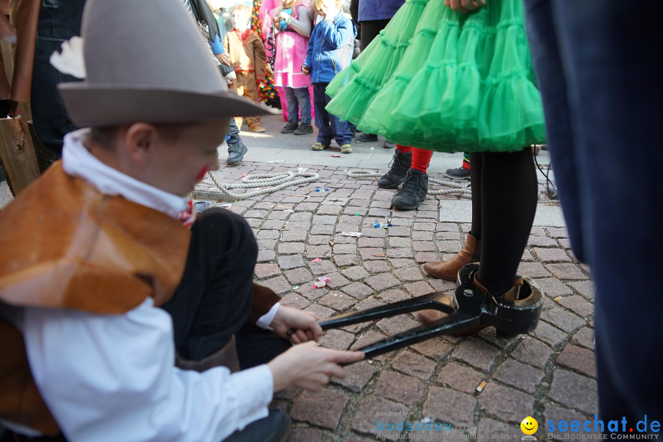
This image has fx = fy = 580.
For the black metal tool and the dark hiking shoe seen at (412, 191), whose distance to the camera is larger?

The dark hiking shoe.

the black metal tool, width

About 15 centimeters.

open gripper how much for the dark hiking shoe seen at (412, 191)?

About 11 centimeters.

What distance separates the black metal tool seen at (458, 314) from the brown leather boot seen at (455, 261)?

About 41 centimeters.

What is the distance between the black tights seen at (503, 213) and the dark hiking shoe seen at (412, 191), measured point to point?

About 117 centimeters.

